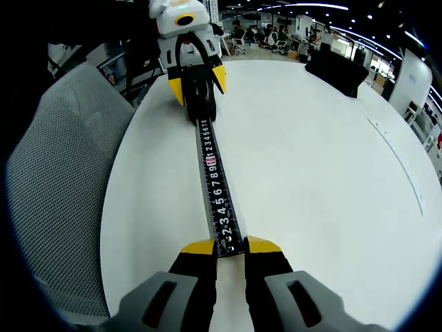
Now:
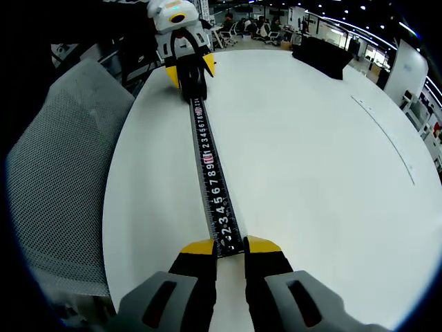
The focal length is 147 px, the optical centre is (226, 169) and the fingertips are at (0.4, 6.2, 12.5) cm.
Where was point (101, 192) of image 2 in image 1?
[100, 204]
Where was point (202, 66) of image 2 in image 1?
[211, 81]
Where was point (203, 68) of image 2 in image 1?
[212, 83]
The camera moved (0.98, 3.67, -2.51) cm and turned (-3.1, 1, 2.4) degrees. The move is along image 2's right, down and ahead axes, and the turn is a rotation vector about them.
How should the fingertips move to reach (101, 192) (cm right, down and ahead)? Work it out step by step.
In image 1: (100, 204)
Lens distortion: too large to triangulate
Depth ≈ 17.9 cm
Right of the camera ≈ -21.2 cm
Down from the camera ≈ 3.8 cm
Offset = (right, down, depth) - fingertips = (-21.2, 3.8, 17.9) - (0.4, 6.2, 12.5) = (-21.6, -2.4, 5.4) cm
Between the fingers? no
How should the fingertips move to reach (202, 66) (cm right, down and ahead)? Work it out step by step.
In image 1: (211, 81)
Lens distortion: too large to triangulate
Depth ≈ 20.9 cm
Right of the camera ≈ -4.3 cm
Down from the camera ≈ -18.1 cm
Offset = (right, down, depth) - fingertips = (-4.3, -18.1, 20.9) - (0.4, 6.2, 12.5) = (-4.7, -24.3, 8.4) cm
Between the fingers? no
